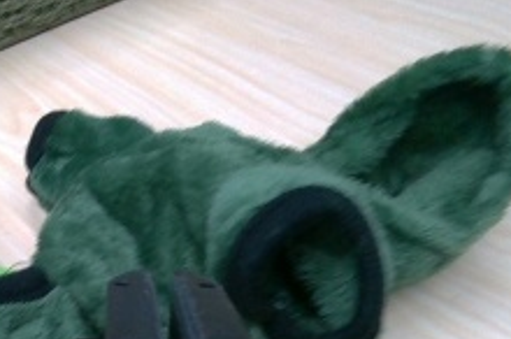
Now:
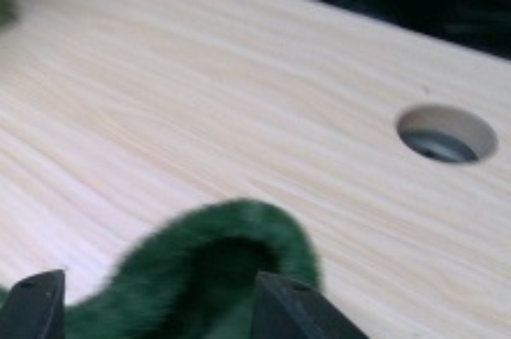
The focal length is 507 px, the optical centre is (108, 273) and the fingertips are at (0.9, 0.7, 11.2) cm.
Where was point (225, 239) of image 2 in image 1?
[455, 81]
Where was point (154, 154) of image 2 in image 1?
[326, 72]
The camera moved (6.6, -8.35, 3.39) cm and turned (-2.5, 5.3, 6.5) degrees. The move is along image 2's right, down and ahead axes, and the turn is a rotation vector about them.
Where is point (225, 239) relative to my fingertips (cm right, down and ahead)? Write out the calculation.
Same point in image 1: (455, 81)
Lens distortion: small
Corrected for the turn = (455, 81) rotated by (2.5, -5.3, -6.5) degrees = (372, 32)
Disparity in y = 32 − 239 = -207 px
Pixels from centre = 32 − 273 = -241 px
Depth = (focal length × move down − pixels from centre × move ahead) ÷ disparity = (507 × (-8.35) − (-241) × 3.39) ÷ (-207) = (-4233.45 − (-816.99)) ÷ (-207) = -3416.46 ÷ (-207) = 16.5 cm
Right of the camera = (x − centre x) × depth ÷ focal length = (225 − 108) × 16.5 ÷ 507 = 3.8 cm
Down from the camera = (y − centre y) × depth ÷ focal length = (239 − 273) × 16.5 ÷ 507 = -1.1 cm
Offset = (right, down, depth) − fingertips = (3.8, -1.1, 16.5) − (0.9, 0.7, 11.2) = (2.9, -1.8, 5.3) cm
Between the fingers? no
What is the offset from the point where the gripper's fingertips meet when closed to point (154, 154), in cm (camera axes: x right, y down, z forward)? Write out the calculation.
Same point in image 1: (326, 72)
Lens distortion: small
Corrected for the turn = (326, 72) rotated by (2.5, -5.3, -6.5) degrees = (251, 32)
Disparity in y = 32 − 154 = -122 px
Pixels from centre = 32 − 273 = -241 px
Depth = (focal length × move down − pixels from centre × move ahead) ÷ disparity = (507 × (-8.35) − (-241) × 3.39) ÷ (-122) = (-4233.45 − (-816.99)) ÷ (-122) = -3416.46 ÷ (-122) = 28.0 cm
Right of the camera = (x − centre x) × depth ÷ focal length = (154 − 108) × 28.0 ÷ 507 = 2.5 cm
Down from the camera = (y − centre y) × depth ÷ focal length = (154 − 273) × 28.0 ÷ 507 = -6.6 cm
Offset = (right, down, depth) − fingertips = (2.5, -6.6, 28.0) − (0.9, 0.7, 11.2) = (1.6, -7.3, 16.8) cm
Between the fingers? no
